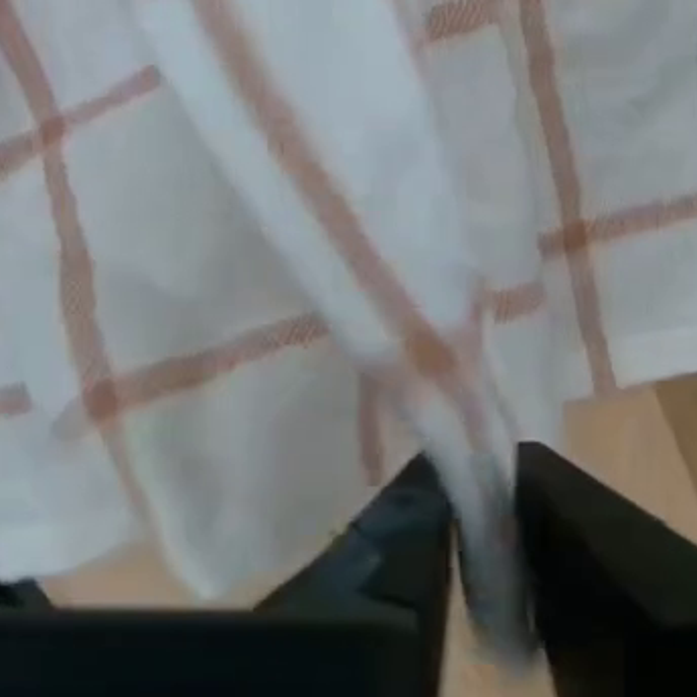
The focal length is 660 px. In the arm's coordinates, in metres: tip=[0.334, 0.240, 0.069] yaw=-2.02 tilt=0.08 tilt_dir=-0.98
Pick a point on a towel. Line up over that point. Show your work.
Towel: at (460, 438)
Where the gripper would land: (486, 476)
Gap right in the picture ~ -0.005 m
Gap up in the picture ~ 0.011 m
Picture right, in the arm's axes = (cos(yaw), sin(yaw)) = (cos(-2.02), sin(-2.02)) = (-0.434, -0.901)
Picture up, in the arm's axes = (-sin(yaw), cos(yaw)) = (0.901, -0.434)
Move = gap right * picture right + gap up * picture up = -0.005 * (-0.434, -0.901) + 0.011 * (0.901, -0.434) = (0.012, 0.000) m
Target = tip + move = (0.334, 0.240) + (0.012, 0.000) = (0.346, 0.240) m
Length of the move = sqrt(0.012**2 + 0.000**2) = 0.012 m
Already lined up (within 0.02 m)? 0.012 < 0.02, so yes
